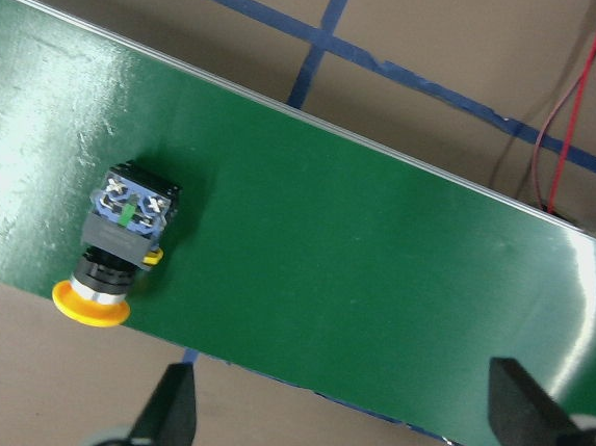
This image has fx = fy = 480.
<question>depth from camera for the blue tape grid near (322, 40)
(A) 0.173 metres
(B) 0.530 metres
(C) 0.303 metres
(D) 0.099 metres</question>
<answer>(C) 0.303 metres</answer>
<question>Tell me whether the hand should shift up or down, as the wrist camera sees it, to point at the blue tape grid near (322, 40).
(A) up
(B) down</question>
<answer>(A) up</answer>
